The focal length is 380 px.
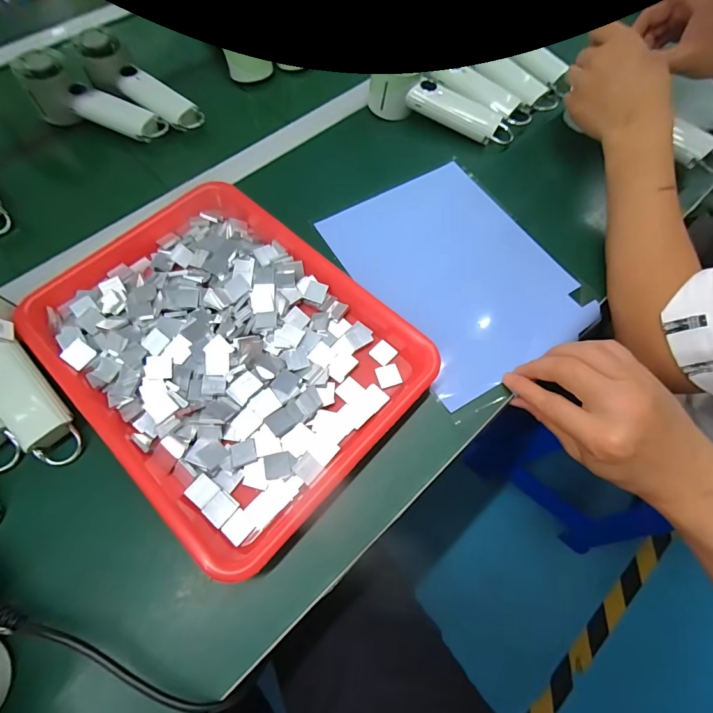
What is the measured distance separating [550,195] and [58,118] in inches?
25.24

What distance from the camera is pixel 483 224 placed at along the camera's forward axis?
44.5 cm

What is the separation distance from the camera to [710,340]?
0.302 meters

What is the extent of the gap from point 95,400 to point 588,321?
467 millimetres

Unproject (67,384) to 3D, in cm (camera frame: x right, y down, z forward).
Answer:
(-24.7, 2.4, 32.6)

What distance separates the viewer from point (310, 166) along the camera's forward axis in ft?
1.668

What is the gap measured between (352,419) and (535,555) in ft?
3.175

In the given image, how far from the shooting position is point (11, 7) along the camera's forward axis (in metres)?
0.679

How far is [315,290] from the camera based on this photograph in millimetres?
376

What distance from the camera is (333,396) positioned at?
0.343 m

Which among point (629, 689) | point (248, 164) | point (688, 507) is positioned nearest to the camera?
point (688, 507)

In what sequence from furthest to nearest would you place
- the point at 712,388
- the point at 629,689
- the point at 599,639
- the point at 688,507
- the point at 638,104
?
1. the point at 599,639
2. the point at 629,689
3. the point at 638,104
4. the point at 712,388
5. the point at 688,507

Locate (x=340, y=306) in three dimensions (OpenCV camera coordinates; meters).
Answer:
(-0.016, -0.050, 0.380)

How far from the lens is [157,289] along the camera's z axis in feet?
1.241

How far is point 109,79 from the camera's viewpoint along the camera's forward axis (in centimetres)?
50.3

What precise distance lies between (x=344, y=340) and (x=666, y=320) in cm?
28.0

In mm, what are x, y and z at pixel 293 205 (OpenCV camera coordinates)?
(-82, -195, 494)

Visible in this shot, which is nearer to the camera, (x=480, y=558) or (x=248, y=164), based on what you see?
(x=248, y=164)

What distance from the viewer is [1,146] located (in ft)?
3.366

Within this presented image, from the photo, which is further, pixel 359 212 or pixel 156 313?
pixel 359 212

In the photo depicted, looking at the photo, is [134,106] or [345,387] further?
[134,106]

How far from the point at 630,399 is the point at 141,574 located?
40.1 centimetres
